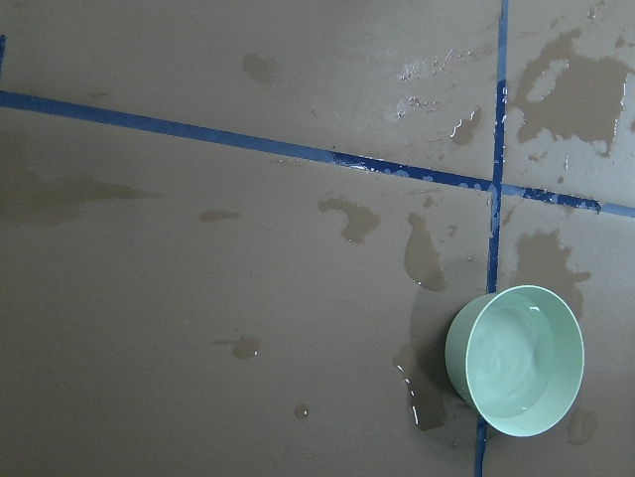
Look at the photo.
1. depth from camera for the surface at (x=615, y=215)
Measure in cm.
46.8
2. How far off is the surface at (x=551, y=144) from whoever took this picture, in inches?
17.5
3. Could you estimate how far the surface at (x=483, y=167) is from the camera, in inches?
16.4
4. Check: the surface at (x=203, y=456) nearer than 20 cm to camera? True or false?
False
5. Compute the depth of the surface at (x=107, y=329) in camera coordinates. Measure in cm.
30.7
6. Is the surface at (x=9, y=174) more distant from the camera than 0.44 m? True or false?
False
